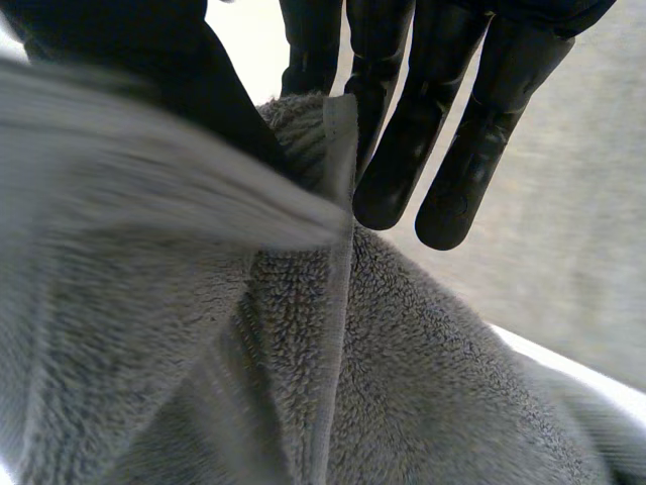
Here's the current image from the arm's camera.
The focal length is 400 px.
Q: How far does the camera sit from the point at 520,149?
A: Roughly 23.5in.
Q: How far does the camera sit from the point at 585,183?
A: Roughly 21.4in.
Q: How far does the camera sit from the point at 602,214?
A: Roughly 20.9in.
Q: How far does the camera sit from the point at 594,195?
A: Roughly 21.1in.
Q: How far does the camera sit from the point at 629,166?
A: Roughly 20.1in.
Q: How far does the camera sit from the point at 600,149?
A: Roughly 20.9in.
